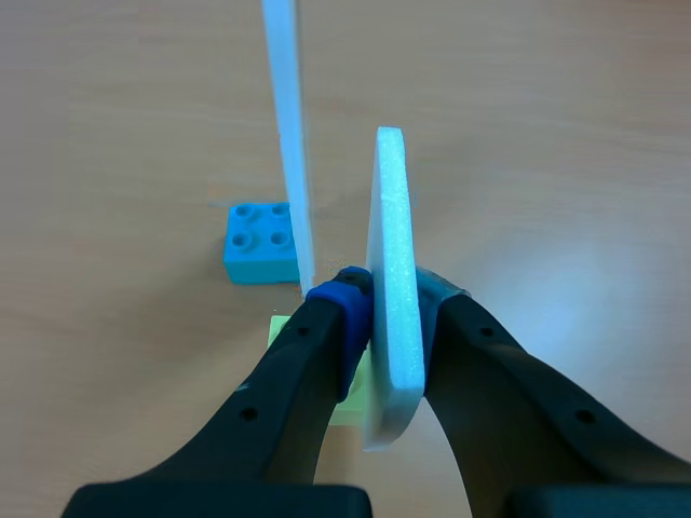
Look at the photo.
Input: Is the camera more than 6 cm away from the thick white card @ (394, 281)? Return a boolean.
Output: True
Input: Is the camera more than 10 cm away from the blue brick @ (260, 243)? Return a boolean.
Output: True
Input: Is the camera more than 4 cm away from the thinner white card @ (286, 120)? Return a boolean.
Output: True
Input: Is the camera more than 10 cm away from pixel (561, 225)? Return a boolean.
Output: True
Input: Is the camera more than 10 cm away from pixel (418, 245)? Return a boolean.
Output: True
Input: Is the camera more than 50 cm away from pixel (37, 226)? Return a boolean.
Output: False
